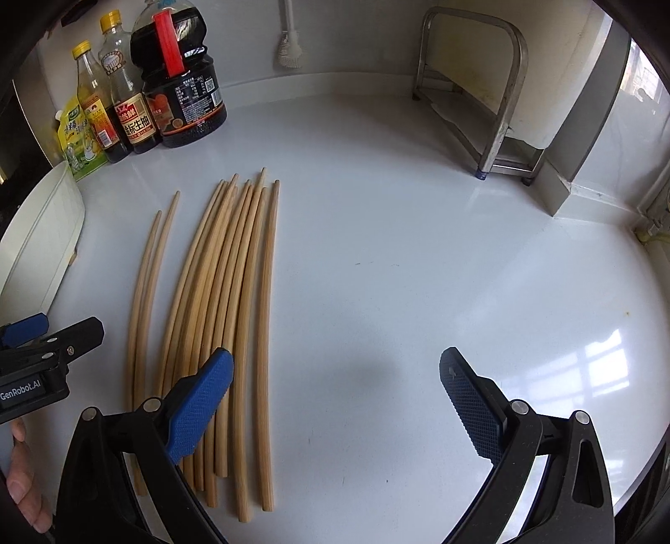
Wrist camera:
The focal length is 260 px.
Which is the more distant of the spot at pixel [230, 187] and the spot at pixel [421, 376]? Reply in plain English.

the spot at pixel [230, 187]

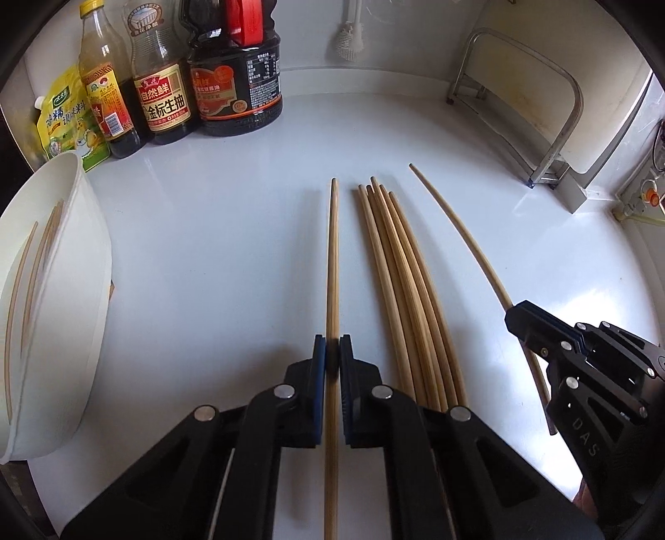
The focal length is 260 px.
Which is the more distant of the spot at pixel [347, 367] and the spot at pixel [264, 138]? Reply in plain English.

the spot at pixel [264, 138]

